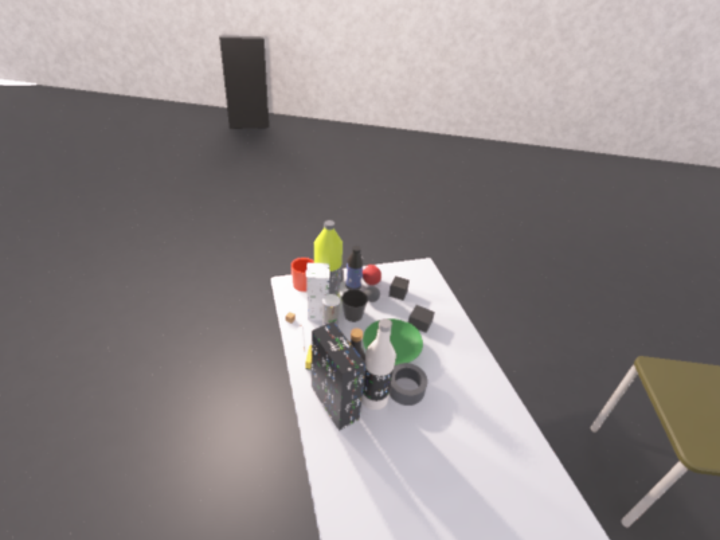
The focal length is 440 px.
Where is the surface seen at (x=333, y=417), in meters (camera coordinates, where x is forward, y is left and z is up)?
(1.172, 0.067, -0.382)

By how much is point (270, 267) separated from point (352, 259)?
1205 mm

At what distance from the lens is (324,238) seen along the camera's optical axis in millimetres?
1372

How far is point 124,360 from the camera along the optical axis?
80.72 inches

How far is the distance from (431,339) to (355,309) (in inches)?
10.51

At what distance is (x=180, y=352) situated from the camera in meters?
2.10

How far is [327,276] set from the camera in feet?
4.47

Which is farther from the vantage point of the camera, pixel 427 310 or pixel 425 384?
pixel 427 310

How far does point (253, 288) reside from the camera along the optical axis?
8.113ft

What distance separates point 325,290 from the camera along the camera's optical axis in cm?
139.1

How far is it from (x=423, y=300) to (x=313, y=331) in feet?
1.90

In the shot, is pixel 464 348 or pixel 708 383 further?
pixel 708 383

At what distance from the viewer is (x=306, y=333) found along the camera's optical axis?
142.4 centimetres

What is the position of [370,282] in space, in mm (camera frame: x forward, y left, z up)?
(1589, -37, -46)

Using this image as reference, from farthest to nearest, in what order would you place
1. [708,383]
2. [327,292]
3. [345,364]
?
1. [708,383]
2. [327,292]
3. [345,364]

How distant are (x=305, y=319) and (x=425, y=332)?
39.5 centimetres

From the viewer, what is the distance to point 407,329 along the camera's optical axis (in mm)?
1431
